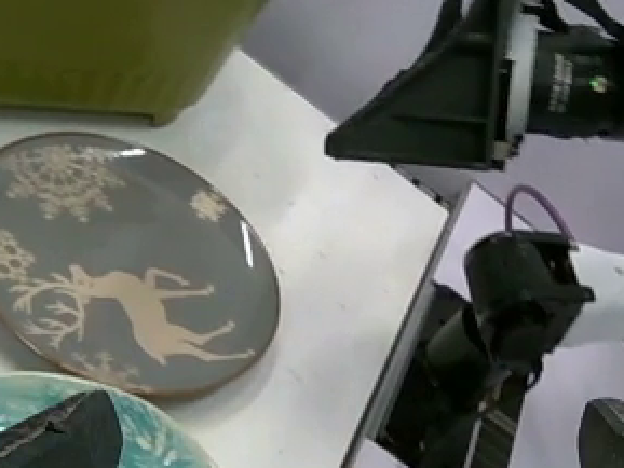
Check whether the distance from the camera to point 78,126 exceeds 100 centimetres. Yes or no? no
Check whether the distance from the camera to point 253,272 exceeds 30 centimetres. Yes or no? yes
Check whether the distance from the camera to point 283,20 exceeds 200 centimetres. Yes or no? no
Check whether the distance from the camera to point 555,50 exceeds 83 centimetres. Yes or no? no
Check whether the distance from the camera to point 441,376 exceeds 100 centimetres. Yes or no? no
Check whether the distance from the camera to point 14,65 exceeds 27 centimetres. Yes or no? yes
